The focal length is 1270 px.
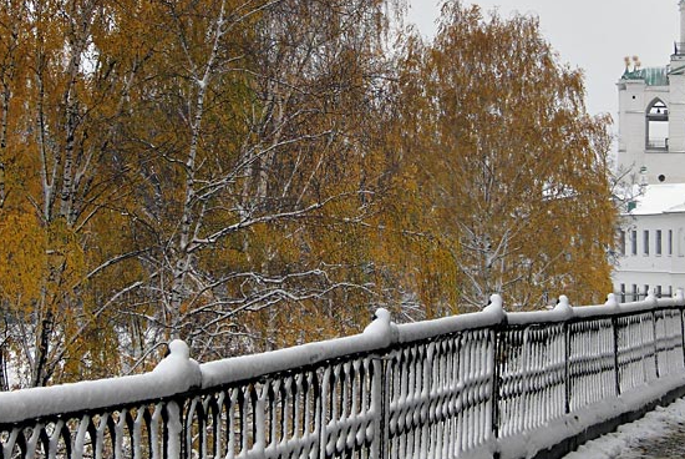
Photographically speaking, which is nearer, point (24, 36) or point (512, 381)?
point (512, 381)

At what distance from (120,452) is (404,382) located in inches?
129

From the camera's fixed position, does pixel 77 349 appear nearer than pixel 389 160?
Yes

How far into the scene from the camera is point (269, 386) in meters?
5.92

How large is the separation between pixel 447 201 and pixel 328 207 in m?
20.3

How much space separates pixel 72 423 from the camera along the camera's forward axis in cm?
452

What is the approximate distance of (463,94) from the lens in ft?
132

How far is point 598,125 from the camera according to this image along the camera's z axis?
42354 millimetres

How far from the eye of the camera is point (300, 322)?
1979 centimetres

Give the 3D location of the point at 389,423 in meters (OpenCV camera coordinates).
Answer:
(0.27, 1.12, 7.38)

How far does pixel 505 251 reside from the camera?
1568 inches

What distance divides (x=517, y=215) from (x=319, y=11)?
20.3 meters

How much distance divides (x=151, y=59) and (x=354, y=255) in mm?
4517

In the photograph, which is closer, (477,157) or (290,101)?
(290,101)

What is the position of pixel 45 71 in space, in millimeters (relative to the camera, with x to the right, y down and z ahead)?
(-3938, -2090, 16793)

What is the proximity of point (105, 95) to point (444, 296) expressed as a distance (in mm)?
11764

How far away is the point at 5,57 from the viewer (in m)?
16.5

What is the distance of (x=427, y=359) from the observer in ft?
26.4

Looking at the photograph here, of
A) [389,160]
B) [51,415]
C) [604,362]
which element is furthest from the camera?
[389,160]

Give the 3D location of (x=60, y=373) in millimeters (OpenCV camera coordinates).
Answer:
(-3781, 1925, 17090)

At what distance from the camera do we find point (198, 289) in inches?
710

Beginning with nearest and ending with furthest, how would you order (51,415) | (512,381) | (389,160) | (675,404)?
(51,415) < (512,381) < (675,404) < (389,160)

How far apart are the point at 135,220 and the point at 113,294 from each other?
145 cm
